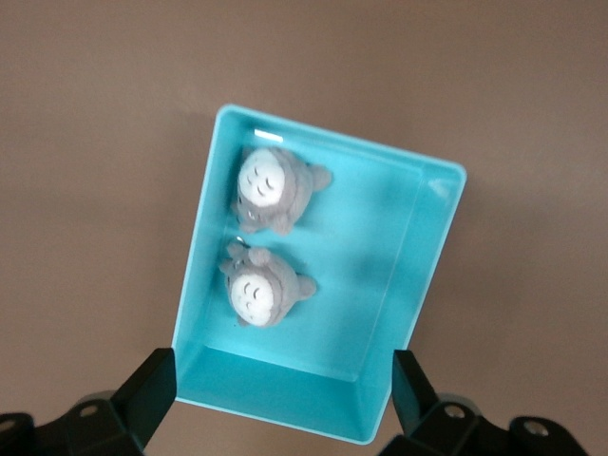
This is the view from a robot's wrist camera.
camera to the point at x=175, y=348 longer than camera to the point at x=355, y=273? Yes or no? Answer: no
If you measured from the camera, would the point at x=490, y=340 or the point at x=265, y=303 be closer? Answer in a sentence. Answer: Pretty sure it's the point at x=265, y=303.
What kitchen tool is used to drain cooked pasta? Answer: A colander.
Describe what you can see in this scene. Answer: A light blue rectangular tray sits at an angle on a plain brown surface. Two small grey and white plush toys lie inside it. Black gripper fingers reach in from the bottom of the view.
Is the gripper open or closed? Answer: The gripper is open, with its two fingers spread apart.
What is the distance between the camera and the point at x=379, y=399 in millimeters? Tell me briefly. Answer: Maybe 418 millimetres.
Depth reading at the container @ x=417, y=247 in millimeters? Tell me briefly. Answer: Roughly 413 millimetres.
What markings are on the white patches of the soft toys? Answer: The white patches have small dark curved marks on them.
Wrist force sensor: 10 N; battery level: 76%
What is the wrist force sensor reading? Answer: The wrist force sensor reads 10 N.
